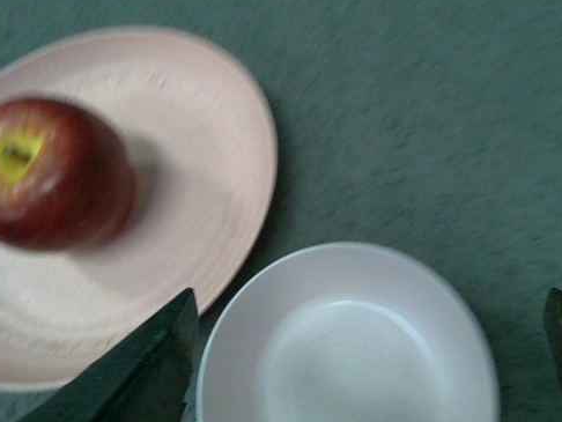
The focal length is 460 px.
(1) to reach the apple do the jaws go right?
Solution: No.
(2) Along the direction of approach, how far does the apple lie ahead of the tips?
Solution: Around 0.107 meters.
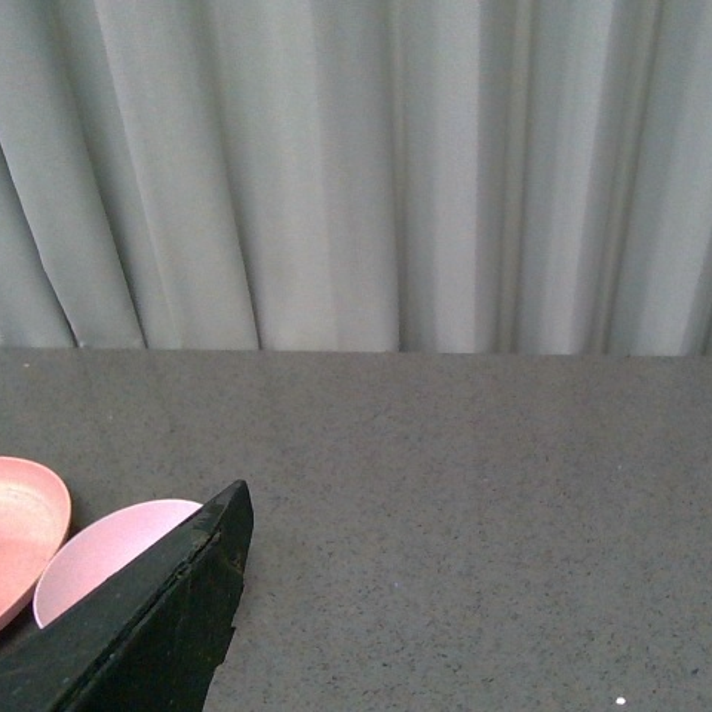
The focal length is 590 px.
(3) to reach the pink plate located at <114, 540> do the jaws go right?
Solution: No.
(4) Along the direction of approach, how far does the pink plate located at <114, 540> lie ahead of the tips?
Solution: Around 0.227 meters.
